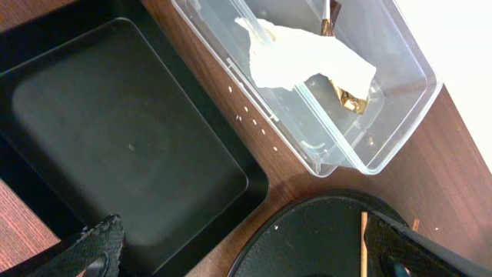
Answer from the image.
The off-center distance of the shallow black rectangular tray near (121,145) from the gripper centerline is 13.6 centimetres left.
To be level with the shallow black rectangular tray, the gripper must still advance 16.9 centimetres.
